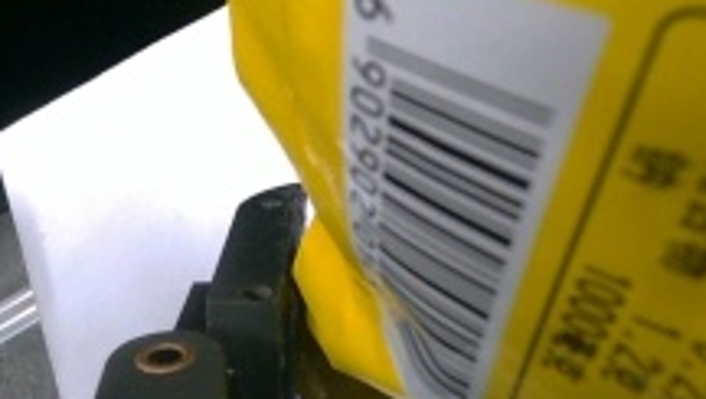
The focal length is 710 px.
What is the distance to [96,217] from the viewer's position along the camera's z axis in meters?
0.315

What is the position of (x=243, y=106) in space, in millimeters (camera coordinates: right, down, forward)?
(-52, -44, 335)

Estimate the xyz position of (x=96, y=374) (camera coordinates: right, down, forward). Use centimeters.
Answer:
(-9.5, 6.5, 25.9)

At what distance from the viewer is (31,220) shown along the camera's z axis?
1.074 ft

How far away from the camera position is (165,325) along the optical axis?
10.41 inches

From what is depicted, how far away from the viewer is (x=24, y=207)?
0.334 meters

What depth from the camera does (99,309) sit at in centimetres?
27.9

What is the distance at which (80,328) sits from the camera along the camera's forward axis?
0.276 metres

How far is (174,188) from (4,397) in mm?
999

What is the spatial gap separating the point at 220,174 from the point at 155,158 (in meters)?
0.041

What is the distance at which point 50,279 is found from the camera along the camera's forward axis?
0.299 metres

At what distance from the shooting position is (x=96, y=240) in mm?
306

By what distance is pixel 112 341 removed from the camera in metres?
0.267

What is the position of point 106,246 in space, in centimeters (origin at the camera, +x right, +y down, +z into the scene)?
(-10.5, 2.0, 30.1)
